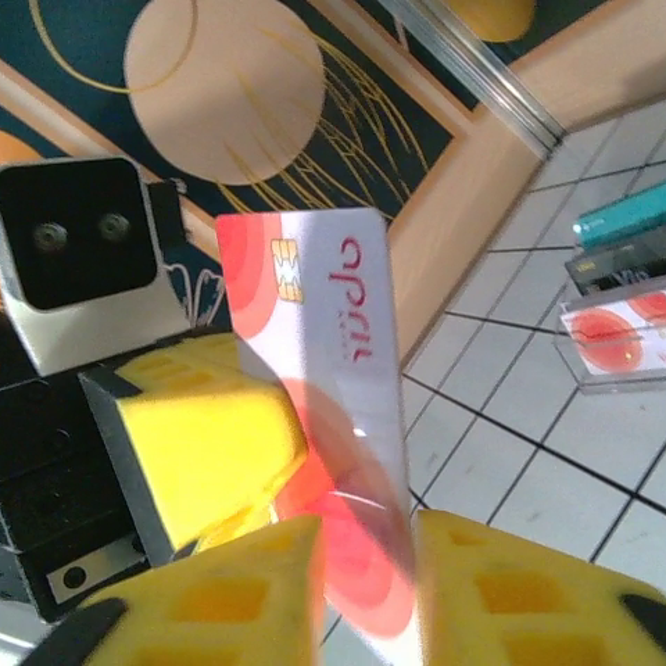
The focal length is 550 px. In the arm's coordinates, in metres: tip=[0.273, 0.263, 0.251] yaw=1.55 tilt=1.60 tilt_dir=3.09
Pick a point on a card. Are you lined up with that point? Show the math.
Card: at (330, 348)
Spot straight below the gripper: (372, 543)
Error right in the image ≈ 0.019 m (measured parallel to the ground, though from here the point appears left of the landing spot)
Error up in the image ≈ 0.012 m
Image right, in the arm's axes = (cos(yaw), sin(yaw)) = (cos(1.55), sin(1.55)) = (0.021, 1.000)
Image up, in the arm's axes = (-sin(yaw), cos(yaw)) = (-1.000, 0.021)
Move = error right × image right + error up × image up = 0.019 × (0.021, 1.000) + 0.012 × (-1.000, 0.021) = (-0.012, 0.019) m
New position = tip + move = (0.273, 0.263) + (-0.012, 0.019) = (0.261, 0.282) m
Distance to move = √((-0.012)² + 0.019²) = 0.022 m
Lined up (within 0.02 m)? 0.022 ≥ 0.02, so no
